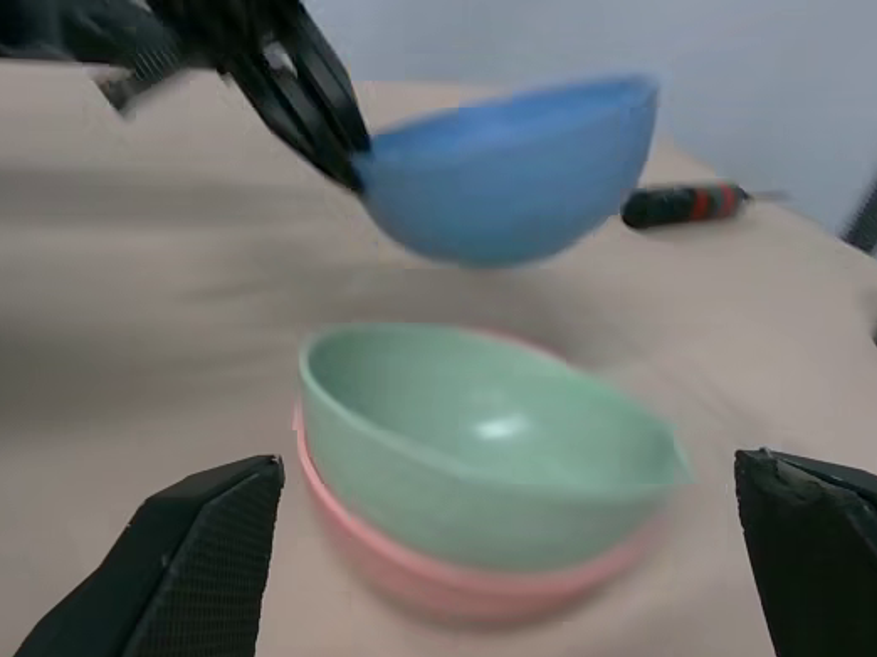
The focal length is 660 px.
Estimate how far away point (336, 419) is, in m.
0.20
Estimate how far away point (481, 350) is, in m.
0.29
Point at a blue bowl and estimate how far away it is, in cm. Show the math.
Pixel: (519, 185)
Endpoints: (369, 213), (649, 149)
Span in the image = √((649 − 369)² + (213 − 149)²) = 287 px
True span ≈ 12.6 cm
Distance from the camera = focal length × true span ÷ span in the image = 660 × 12.6 ÷ 287 = 29.0 cm
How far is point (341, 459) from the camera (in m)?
0.20
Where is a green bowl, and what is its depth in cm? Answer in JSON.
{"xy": [486, 454], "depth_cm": 29.4}
